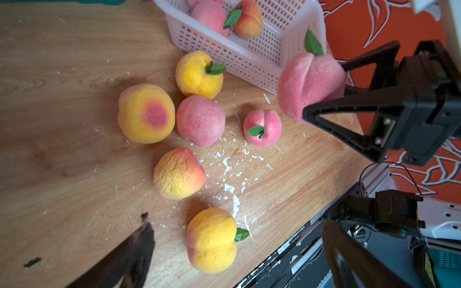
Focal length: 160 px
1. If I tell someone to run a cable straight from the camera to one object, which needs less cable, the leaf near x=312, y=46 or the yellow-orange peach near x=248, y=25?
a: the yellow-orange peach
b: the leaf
b: the leaf
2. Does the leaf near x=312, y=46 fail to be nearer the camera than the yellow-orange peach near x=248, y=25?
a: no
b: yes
a: no
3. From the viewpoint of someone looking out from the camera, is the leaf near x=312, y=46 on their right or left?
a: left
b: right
b: right
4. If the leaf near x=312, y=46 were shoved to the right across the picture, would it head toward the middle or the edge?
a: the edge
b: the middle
a: the edge
